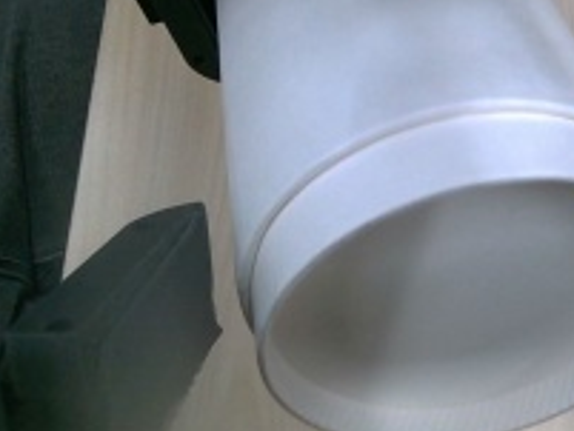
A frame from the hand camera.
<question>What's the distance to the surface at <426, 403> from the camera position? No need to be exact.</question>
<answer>Approx. 100 millimeters</answer>
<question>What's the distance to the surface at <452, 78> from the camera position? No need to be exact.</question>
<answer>Approx. 81 millimeters</answer>
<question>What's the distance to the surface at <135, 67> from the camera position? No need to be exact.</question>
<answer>Approx. 275 millimeters</answer>
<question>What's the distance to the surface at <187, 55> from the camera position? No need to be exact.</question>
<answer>Approx. 148 millimeters</answer>
